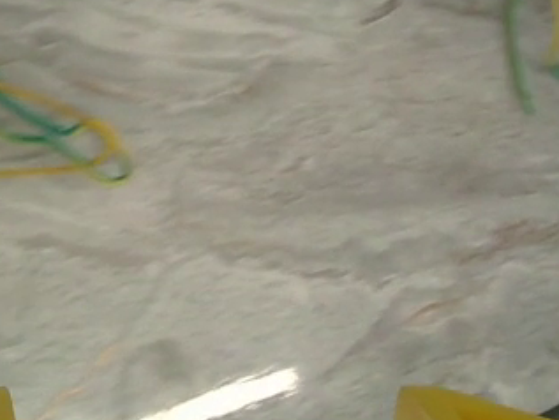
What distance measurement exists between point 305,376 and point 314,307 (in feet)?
0.09

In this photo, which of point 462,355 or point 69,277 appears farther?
point 462,355

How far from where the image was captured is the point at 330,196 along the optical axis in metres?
0.29

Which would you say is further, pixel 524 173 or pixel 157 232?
pixel 524 173

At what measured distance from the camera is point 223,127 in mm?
260

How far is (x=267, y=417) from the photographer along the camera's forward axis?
268 mm

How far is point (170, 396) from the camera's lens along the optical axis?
0.25 meters

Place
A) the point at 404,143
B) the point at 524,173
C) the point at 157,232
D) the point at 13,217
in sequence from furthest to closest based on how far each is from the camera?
the point at 524,173 → the point at 404,143 → the point at 157,232 → the point at 13,217

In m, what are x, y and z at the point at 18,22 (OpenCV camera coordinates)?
(-0.087, -0.063, 0.220)

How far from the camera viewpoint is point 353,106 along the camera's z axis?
0.961ft

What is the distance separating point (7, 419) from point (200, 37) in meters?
0.19

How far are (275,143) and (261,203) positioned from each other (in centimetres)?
2.4

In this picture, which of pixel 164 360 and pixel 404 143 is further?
pixel 404 143

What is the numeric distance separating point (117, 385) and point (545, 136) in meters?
0.24

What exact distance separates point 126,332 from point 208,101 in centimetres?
8.9

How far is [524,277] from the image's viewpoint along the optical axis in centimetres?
34.3

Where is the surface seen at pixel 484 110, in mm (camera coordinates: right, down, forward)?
(94, -47, 332)

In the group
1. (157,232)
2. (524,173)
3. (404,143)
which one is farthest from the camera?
(524,173)

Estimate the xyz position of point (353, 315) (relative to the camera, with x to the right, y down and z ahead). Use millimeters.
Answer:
(29, 42, 290)

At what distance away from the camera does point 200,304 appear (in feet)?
0.83

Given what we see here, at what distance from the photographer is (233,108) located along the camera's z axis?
263 millimetres

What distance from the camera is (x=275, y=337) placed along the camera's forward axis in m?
0.27

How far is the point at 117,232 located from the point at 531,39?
23.1cm
